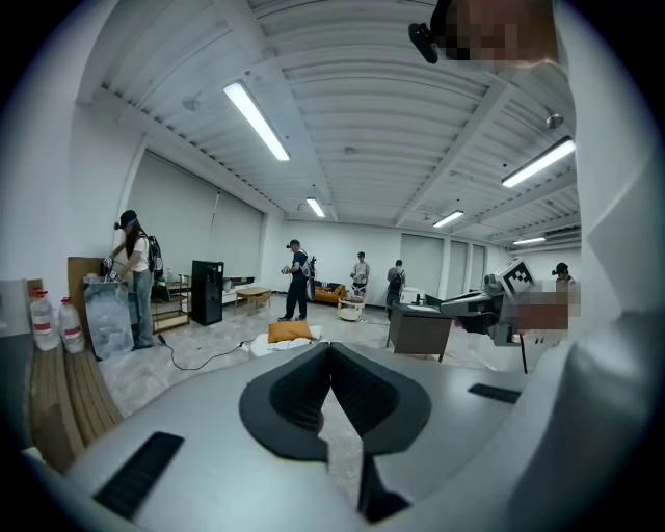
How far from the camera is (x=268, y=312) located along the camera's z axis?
11.127 feet

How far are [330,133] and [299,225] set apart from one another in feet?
12.629

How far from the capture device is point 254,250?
4326 mm

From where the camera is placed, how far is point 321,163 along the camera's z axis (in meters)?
2.403

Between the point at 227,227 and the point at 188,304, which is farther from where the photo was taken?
the point at 227,227

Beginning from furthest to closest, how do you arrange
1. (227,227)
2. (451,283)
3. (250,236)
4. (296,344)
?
(451,283), (250,236), (227,227), (296,344)

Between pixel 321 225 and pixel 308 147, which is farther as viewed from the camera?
pixel 321 225

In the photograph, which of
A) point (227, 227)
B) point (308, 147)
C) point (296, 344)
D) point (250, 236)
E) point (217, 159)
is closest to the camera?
point (296, 344)

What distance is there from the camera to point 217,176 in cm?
245.8

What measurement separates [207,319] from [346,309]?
2.871 meters

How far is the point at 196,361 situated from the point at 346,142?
10.855ft

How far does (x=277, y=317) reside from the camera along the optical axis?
3.190m

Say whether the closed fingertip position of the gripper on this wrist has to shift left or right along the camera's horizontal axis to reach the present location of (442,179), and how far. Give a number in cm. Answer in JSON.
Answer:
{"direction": "right", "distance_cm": 172.1}

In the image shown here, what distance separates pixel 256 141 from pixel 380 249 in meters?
4.399

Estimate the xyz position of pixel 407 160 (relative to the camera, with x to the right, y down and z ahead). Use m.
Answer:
(1.187, -1.642, 1.973)

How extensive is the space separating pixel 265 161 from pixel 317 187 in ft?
4.116

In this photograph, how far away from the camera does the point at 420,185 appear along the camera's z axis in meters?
2.557

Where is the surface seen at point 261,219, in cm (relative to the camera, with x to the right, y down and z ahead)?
(-213.5, -149.5, 452.4)

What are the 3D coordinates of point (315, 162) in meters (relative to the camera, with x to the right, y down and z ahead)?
(-0.233, -1.674, 2.207)

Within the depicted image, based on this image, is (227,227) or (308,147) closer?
(308,147)

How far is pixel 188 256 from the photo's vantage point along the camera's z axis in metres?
2.299

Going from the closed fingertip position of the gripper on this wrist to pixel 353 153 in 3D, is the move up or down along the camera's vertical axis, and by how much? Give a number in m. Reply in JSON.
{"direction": "up", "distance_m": 1.786}

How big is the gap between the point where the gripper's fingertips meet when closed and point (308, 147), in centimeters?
249.0

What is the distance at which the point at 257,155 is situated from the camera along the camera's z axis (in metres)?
2.188

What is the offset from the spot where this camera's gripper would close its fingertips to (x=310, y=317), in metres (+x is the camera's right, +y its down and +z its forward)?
(-0.462, 1.085, 3.354)

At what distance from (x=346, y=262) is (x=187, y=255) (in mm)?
4242

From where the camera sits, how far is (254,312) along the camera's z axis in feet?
10.625
